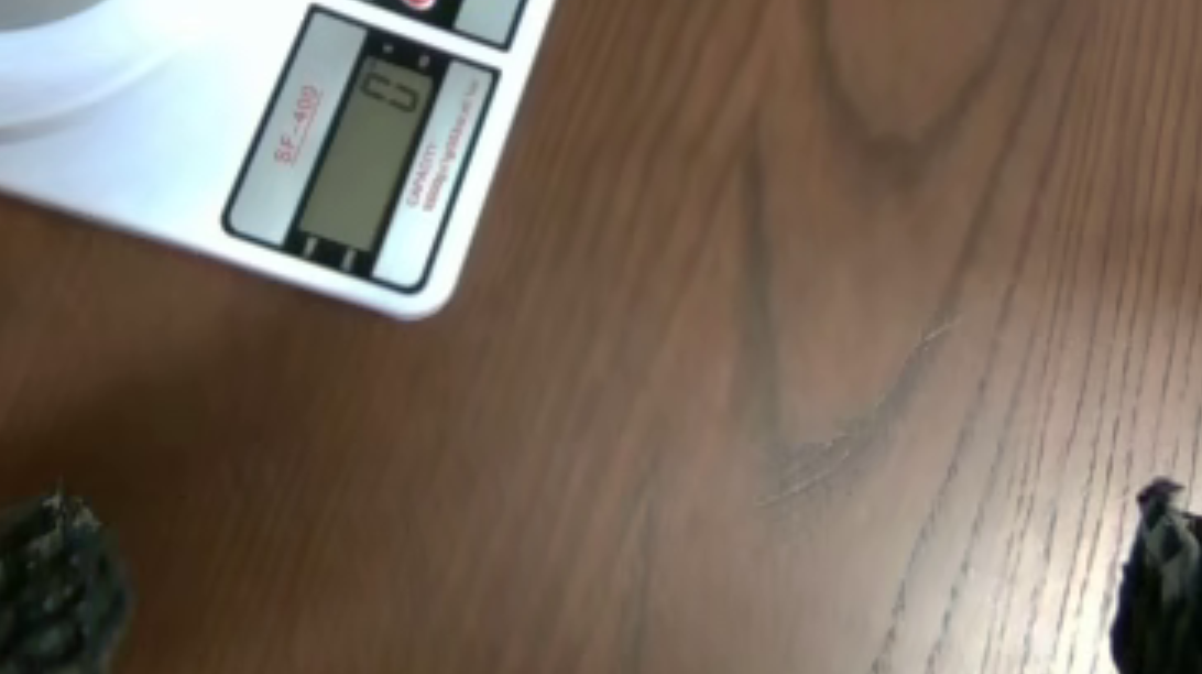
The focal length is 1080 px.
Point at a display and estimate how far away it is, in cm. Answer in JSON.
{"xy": [391, 94], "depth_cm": 29.9}
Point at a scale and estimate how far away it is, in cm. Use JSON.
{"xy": [259, 113], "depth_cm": 28.9}
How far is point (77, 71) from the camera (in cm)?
27.6
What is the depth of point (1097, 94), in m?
0.336
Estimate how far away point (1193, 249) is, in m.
0.325
